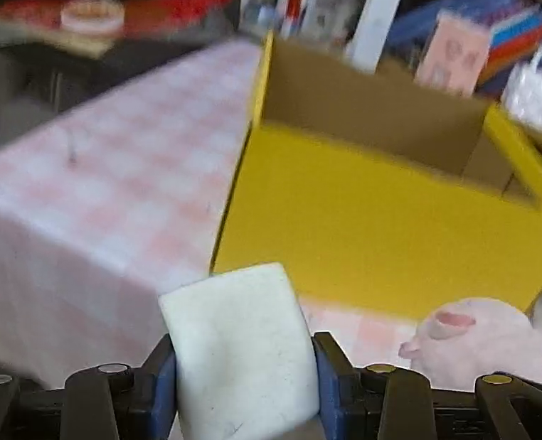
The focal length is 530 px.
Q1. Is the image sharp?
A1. No, it looks soft and blurry, especially in the background.

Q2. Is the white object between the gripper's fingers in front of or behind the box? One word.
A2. Front

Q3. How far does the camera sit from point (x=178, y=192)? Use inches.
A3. 16.8

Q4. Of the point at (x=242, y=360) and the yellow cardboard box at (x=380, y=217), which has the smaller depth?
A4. point at (x=242, y=360)

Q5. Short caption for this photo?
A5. Gripper by an open box

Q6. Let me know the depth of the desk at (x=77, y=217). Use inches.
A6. 14.4

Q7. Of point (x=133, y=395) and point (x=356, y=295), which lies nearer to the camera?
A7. point (x=133, y=395)

